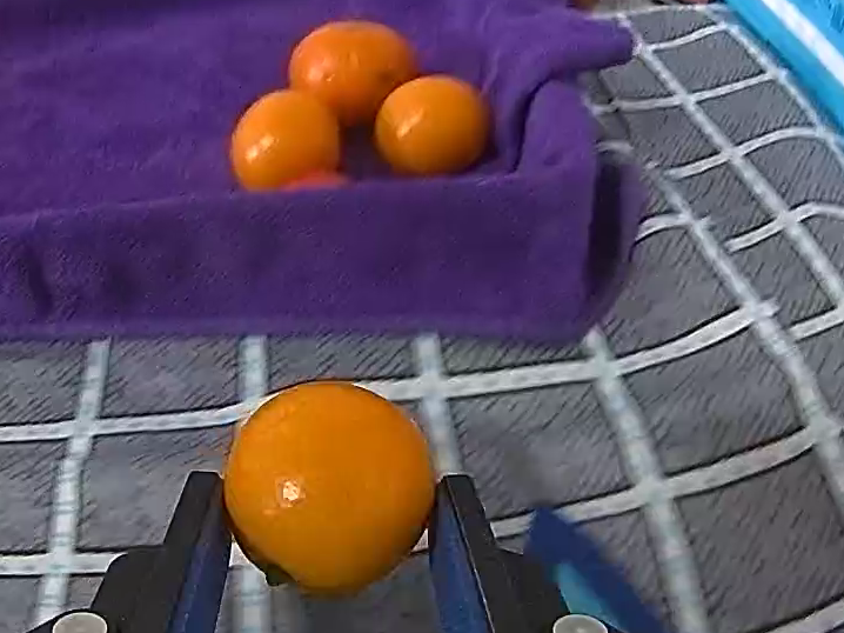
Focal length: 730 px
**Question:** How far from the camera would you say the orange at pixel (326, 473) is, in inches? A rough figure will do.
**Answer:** 4 inches.

